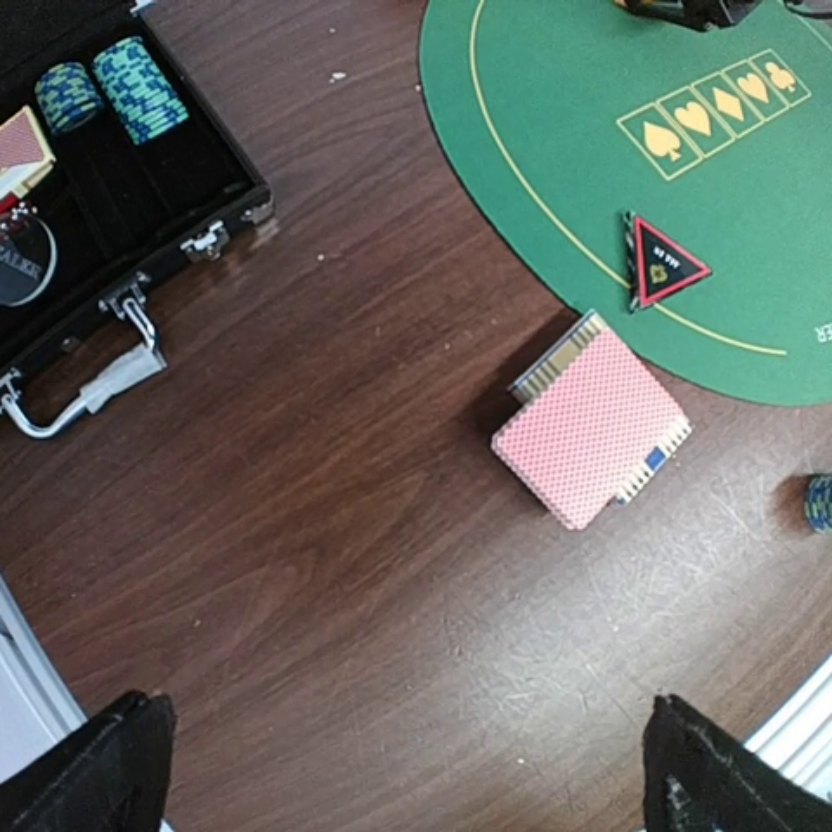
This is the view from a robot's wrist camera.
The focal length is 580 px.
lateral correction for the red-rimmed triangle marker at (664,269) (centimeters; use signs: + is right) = 16.2
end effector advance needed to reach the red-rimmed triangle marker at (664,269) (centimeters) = 27.7
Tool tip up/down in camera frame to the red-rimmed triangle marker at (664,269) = up
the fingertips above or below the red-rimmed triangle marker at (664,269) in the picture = below
